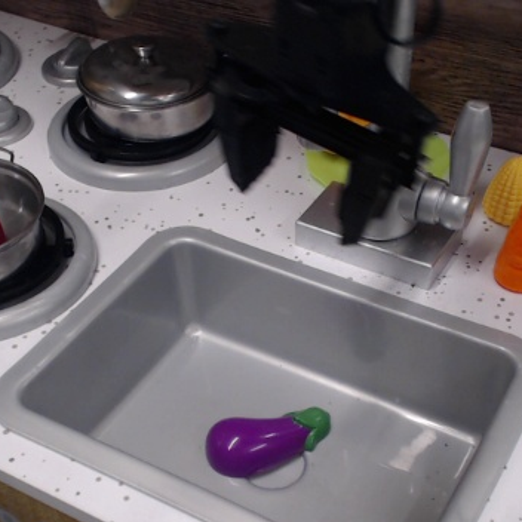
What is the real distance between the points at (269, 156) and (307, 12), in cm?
9.9
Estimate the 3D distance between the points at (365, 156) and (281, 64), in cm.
4.6
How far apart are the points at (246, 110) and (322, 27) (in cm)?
6.1
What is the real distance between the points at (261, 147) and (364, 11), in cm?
9.0
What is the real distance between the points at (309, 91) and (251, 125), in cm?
4.7
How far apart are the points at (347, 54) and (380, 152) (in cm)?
3.7
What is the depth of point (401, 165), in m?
0.34
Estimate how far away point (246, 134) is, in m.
0.38
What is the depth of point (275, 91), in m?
0.36
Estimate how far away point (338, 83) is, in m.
0.33
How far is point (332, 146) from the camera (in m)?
0.35
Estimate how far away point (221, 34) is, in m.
0.35
